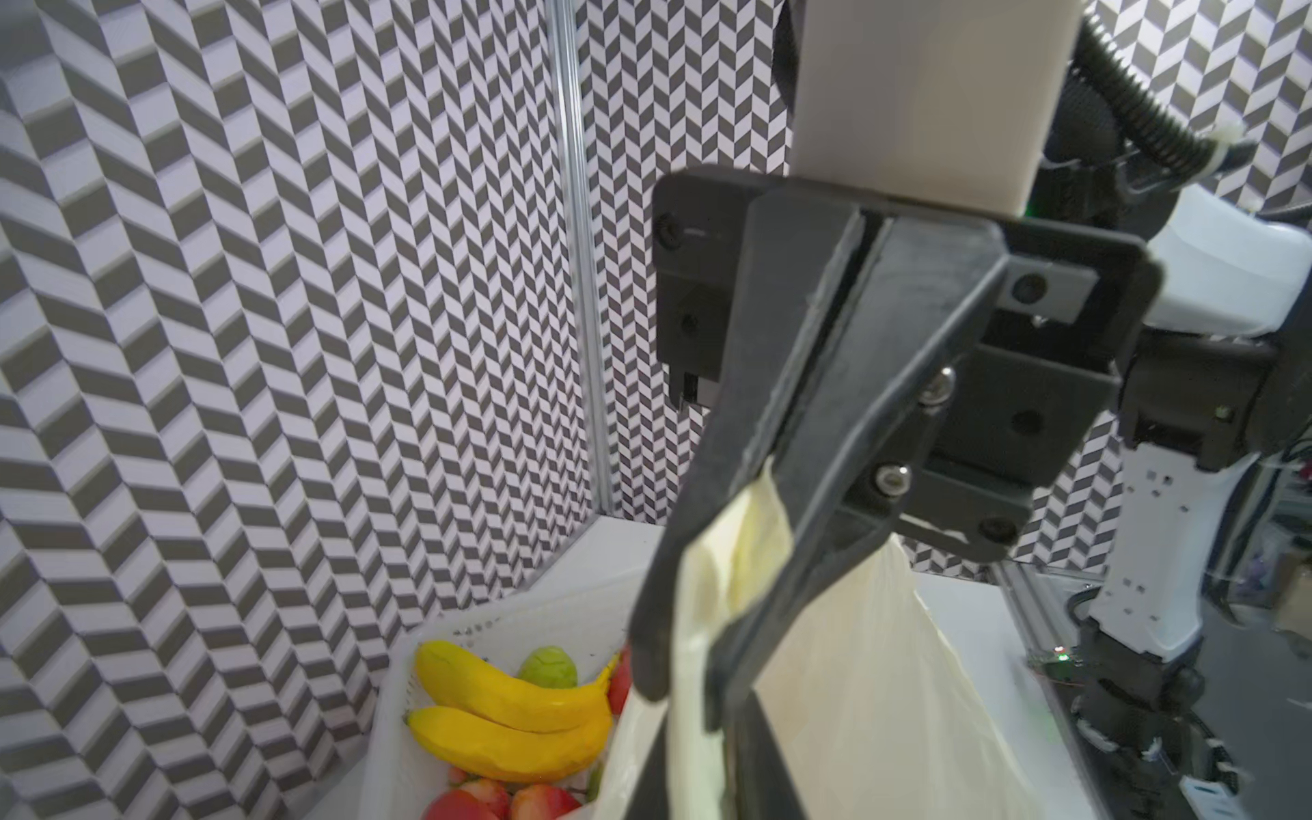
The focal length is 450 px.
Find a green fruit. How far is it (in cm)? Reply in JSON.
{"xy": [549, 670], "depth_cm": 47.6}
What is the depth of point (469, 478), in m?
0.61
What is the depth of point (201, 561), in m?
0.36
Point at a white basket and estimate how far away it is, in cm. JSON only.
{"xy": [581, 622], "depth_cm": 55.2}
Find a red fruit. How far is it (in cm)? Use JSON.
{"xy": [544, 795], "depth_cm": 38.1}
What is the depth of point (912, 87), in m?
0.08
